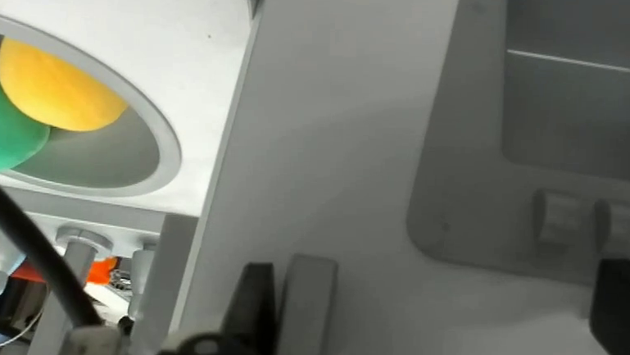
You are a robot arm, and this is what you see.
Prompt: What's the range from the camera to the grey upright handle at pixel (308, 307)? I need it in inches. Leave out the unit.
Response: 5.7

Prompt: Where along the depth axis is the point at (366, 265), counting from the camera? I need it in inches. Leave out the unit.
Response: 6.2

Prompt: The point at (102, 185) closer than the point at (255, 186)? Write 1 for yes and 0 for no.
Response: 0

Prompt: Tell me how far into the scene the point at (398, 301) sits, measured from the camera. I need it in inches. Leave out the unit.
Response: 6.1

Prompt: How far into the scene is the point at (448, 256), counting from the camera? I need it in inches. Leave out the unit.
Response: 6.2

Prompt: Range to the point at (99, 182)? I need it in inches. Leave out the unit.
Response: 14.6

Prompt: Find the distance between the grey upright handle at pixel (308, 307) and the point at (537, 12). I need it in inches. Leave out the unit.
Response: 5.5

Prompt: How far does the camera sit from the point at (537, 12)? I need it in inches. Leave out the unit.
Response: 8.5

